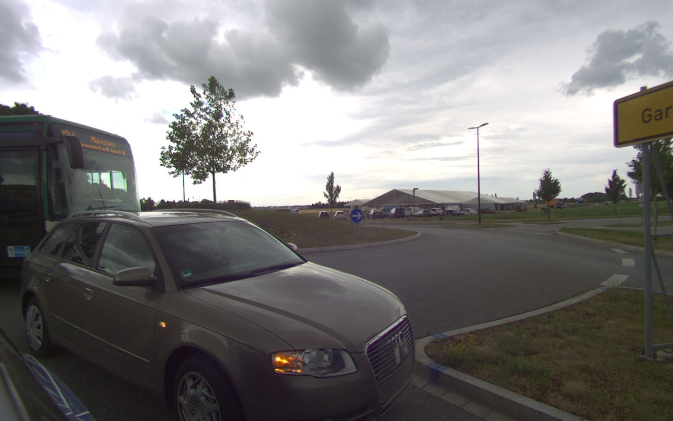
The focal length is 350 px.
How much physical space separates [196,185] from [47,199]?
13.4m

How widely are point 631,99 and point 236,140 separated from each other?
2021 centimetres

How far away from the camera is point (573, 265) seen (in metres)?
8.43

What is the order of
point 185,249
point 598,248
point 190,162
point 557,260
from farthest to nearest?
point 190,162 → point 598,248 → point 557,260 → point 185,249

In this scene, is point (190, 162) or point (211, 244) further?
point (190, 162)

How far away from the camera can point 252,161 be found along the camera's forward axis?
2087 cm

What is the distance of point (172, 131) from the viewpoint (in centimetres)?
2102

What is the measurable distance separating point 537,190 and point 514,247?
35.7 meters

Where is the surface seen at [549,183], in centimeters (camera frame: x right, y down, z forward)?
(2626, -299, 4217)

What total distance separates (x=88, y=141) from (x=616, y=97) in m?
8.38

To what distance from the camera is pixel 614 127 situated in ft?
11.0

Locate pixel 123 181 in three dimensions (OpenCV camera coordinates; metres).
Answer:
(-4.87, -0.63, 8.20)

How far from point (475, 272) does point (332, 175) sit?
33.9 metres

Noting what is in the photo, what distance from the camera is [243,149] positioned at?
21214 mm

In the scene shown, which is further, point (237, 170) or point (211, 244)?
point (237, 170)

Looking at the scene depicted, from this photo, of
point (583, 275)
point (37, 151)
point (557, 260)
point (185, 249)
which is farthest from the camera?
point (557, 260)

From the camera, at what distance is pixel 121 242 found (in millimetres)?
3141

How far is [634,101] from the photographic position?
3.26 m

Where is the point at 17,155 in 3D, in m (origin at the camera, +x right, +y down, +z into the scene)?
(-5.13, -0.85, 5.71)

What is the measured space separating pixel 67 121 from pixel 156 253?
406 centimetres

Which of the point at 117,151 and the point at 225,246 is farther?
the point at 117,151

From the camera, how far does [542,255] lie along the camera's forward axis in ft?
33.8

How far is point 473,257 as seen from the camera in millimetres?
9851
